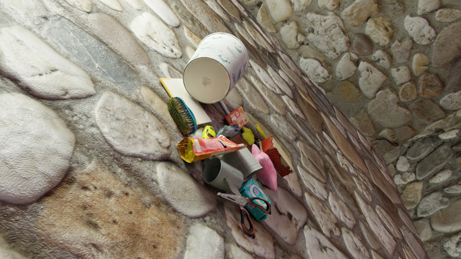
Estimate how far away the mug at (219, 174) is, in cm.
104.9
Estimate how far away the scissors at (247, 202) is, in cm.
101.7
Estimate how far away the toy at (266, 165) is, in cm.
125.3
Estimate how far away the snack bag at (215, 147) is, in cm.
105.1
